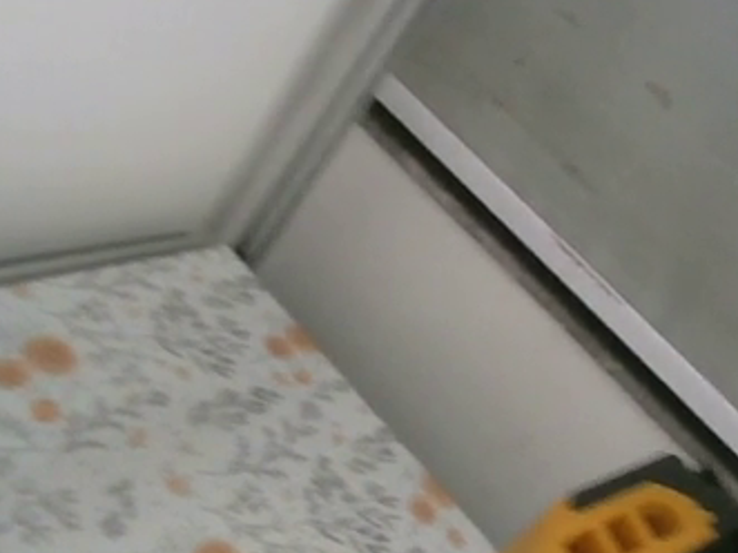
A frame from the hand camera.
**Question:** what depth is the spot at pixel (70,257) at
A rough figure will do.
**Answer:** 79 centimeters

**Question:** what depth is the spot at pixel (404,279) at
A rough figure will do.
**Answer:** 94 centimeters

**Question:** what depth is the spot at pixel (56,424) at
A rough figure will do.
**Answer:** 61 centimeters

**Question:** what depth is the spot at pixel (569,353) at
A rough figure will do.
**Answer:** 85 centimeters

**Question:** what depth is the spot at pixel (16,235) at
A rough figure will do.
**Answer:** 75 centimeters

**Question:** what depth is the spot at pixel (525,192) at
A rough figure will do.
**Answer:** 84 centimeters

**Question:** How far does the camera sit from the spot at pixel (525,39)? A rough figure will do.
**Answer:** 81 centimeters

